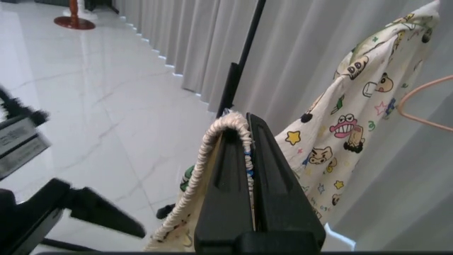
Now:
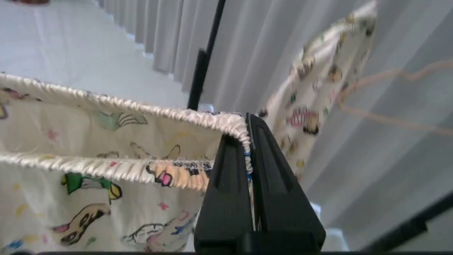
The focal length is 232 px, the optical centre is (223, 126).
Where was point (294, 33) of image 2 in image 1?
[328, 51]
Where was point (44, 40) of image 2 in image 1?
[85, 60]
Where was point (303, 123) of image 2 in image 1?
[347, 136]
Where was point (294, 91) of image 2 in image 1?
[342, 94]
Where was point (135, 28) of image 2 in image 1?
[167, 51]
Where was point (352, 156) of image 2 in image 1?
[395, 183]
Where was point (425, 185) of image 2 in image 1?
out of view
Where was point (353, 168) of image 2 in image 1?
[397, 197]
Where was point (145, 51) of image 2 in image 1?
[175, 72]
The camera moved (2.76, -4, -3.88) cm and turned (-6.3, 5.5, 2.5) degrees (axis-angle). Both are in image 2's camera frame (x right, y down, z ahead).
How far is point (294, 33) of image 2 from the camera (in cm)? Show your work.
Match in image 1: (328, 51)
Lens distortion: small
Corrected for the turn = (328, 51) rotated by (6.3, -5.5, -2.5) degrees = (302, 21)
Disparity in y = 21 - 33 = -12 px
Pixels from centre = 21 - 126 = -105 px
Depth = (focal length * move down - pixels from centre * move ahead) / disparity = (232 * (-4) - (-105) * (-3.88)) / (-12) = (-928 - 407.4) / (-12) = -1335.4 / (-12) = 111.3 cm
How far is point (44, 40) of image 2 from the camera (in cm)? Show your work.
Match in image 1: (85, 60)
Lens distortion: small
Corrected for the turn = (85, 60) rotated by (6.3, -5.5, -2.5) degrees = (43, 33)
Disparity in y = 33 - 40 = -7 px, too small to triangulate
Depth by eye ~ 185.5 cm
